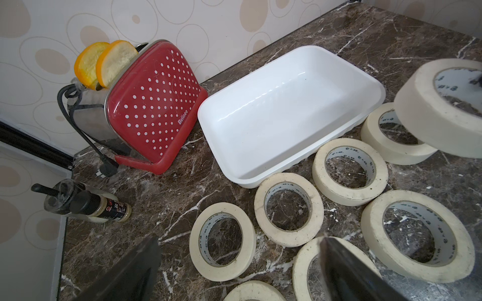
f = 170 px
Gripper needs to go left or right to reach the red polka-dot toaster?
left
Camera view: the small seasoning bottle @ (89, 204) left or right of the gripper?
left
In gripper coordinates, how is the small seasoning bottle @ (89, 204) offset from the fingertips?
left 277 mm, then down 136 mm, then forward 174 mm
